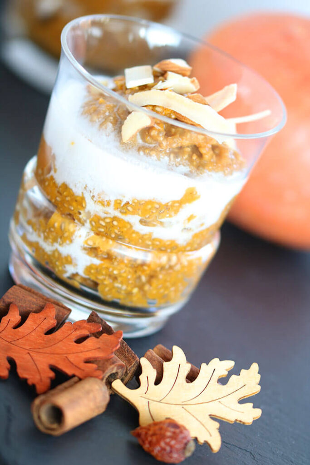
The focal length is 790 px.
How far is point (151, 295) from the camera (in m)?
0.28
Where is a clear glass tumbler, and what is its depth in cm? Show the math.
Position in the image: (135, 180)
Endpoints: (83, 317), (176, 33)
Span in the image = √((176 - 83)² + (317 - 33)²) = 299 px
Real span ≈ 10.2 cm
Distance from the camera = focal length × real span / span in the image = 790 × 10.2 / 299 = 26.9 cm
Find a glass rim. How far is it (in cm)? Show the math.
Position in the image: (151, 112)
Endpoints: (62, 32), (282, 127)
Span in the image = √((282 - 62)² + (127 - 32)²) = 240 px
Real span ≈ 7.8 cm
Distance from the camera = focal length × real span / span in the image = 790 × 7.8 / 240 = 25.7 cm
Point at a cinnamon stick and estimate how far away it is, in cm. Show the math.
Position in the image: (70, 405)
Endpoints: (34, 420), (107, 388)
Span in the image = √((107 - 34)² + (420 - 388)²) = 80 px
Real span ≈ 2.3 cm
Distance from the camera = focal length × real span / span in the image = 790 × 2.3 / 80 = 22.7 cm
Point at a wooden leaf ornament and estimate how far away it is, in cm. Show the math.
Position in the image: (194, 395)
Endpoints: (112, 387), (261, 411)
Span in the image = √((261 - 112)² + (411 - 387)²) = 151 px
Real span ≈ 4.8 cm
Distance from the camera = focal length × real span / span in the image = 790 × 4.8 / 151 = 25.1 cm
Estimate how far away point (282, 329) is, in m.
0.34
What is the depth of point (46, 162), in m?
0.27
